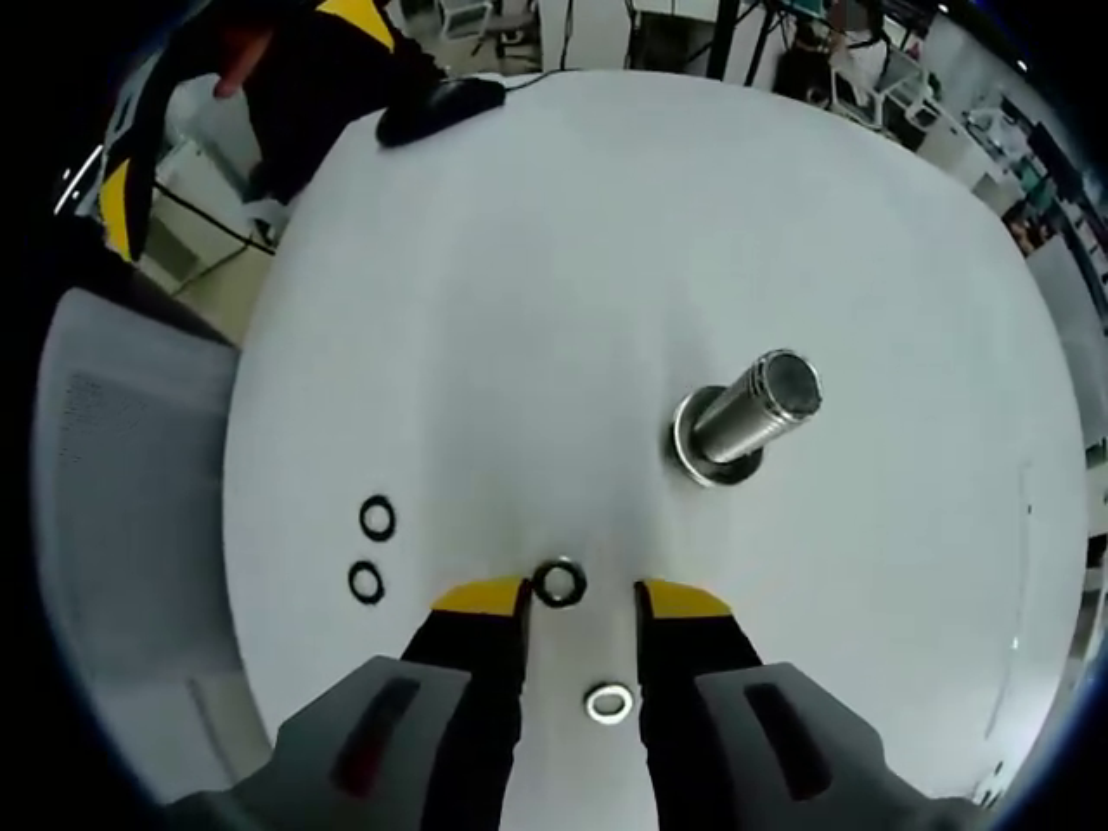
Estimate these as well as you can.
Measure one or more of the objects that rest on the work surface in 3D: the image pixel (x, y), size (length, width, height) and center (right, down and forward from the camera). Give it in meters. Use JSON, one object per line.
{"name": "metal bolt", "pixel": [719, 435], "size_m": [0.033, 0.024, 0.066], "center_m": [0.052, 0.004, 0.101]}

